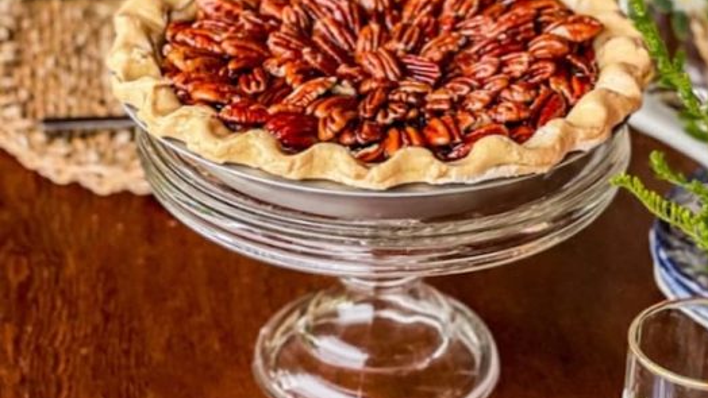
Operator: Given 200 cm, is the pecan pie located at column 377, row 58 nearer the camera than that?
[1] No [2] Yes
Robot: 2
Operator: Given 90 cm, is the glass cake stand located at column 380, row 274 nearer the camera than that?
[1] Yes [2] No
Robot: 2
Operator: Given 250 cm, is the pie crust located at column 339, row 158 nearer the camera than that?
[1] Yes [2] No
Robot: 1
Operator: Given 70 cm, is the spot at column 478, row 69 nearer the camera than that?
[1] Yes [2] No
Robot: 2
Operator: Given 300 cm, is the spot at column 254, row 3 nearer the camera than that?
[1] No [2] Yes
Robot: 2
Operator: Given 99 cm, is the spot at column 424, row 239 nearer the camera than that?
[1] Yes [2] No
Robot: 2
